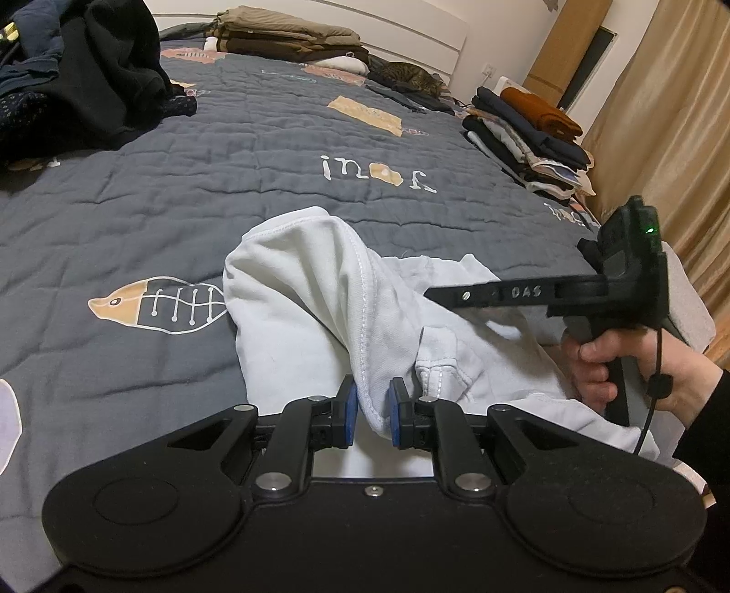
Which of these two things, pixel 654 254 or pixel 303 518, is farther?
pixel 654 254

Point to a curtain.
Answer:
(661, 136)

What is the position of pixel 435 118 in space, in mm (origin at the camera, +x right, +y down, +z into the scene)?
(201, -611, 1020)

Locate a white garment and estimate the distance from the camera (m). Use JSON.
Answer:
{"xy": [296, 296], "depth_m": 0.204}

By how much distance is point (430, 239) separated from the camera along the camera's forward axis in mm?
421

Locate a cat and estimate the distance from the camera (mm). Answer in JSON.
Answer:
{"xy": [411, 80], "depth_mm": 1245}

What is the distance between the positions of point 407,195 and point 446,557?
0.480 meters

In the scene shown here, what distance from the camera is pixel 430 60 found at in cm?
148.3

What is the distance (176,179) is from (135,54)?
0.268 meters

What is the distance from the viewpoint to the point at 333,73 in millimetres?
1091

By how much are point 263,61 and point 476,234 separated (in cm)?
101.1

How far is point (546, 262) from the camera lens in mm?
510

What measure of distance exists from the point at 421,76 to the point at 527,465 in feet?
5.115

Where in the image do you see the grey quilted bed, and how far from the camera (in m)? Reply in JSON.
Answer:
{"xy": [227, 151], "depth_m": 0.393}

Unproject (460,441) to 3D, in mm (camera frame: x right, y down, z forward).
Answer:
(20, 34, 76)

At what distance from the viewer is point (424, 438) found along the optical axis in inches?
3.89

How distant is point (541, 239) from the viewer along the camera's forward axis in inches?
22.43

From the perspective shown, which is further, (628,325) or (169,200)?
(169,200)

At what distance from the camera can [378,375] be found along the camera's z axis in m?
0.147

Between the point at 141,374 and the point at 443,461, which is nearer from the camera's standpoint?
the point at 443,461

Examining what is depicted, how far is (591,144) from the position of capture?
56.15 inches
